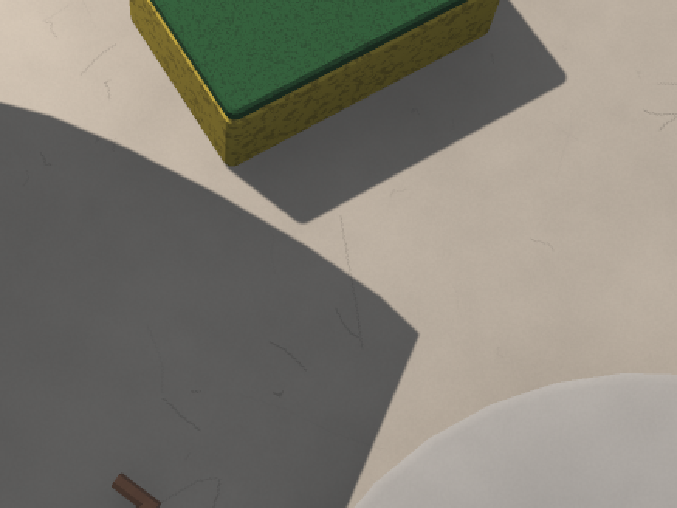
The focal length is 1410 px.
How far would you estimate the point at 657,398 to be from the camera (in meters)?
0.416

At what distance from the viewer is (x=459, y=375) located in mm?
433

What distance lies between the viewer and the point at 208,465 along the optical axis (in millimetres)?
415

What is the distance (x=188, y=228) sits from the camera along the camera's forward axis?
1.452 ft

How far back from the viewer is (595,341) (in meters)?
0.441

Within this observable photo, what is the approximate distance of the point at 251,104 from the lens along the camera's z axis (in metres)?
0.417

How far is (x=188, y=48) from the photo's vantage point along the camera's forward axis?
1.384ft
